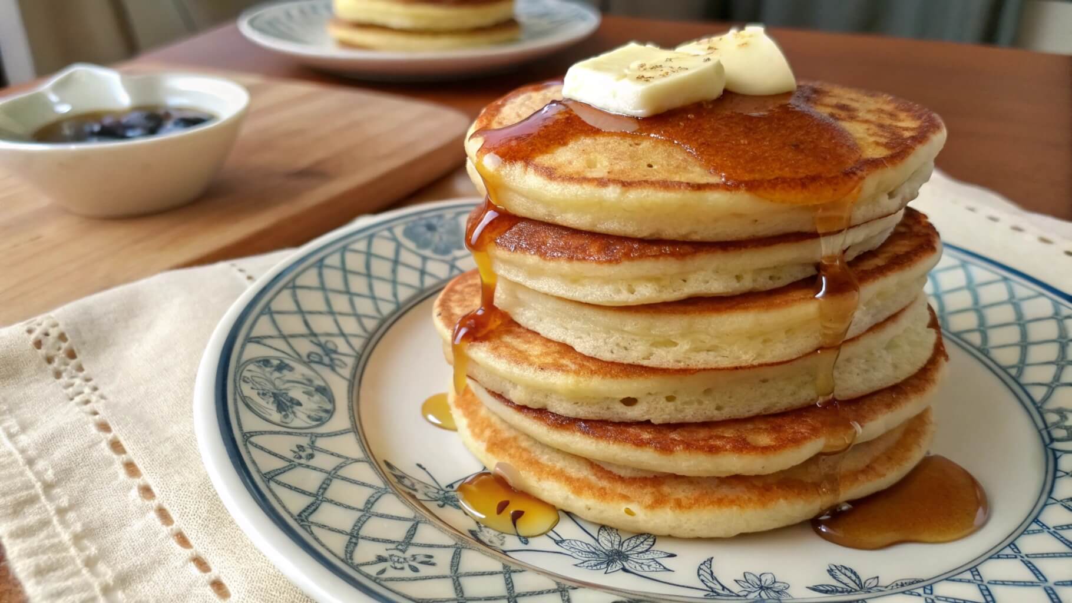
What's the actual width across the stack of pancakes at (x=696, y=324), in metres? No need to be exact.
0.11 m.
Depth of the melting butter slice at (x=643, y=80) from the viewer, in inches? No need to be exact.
11 in.
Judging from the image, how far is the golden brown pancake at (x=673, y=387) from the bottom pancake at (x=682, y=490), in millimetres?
25 mm.
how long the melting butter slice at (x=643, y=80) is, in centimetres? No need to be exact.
4 cm.
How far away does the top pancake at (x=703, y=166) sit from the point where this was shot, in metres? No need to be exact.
0.25 m.
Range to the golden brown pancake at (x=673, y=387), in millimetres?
261 mm.
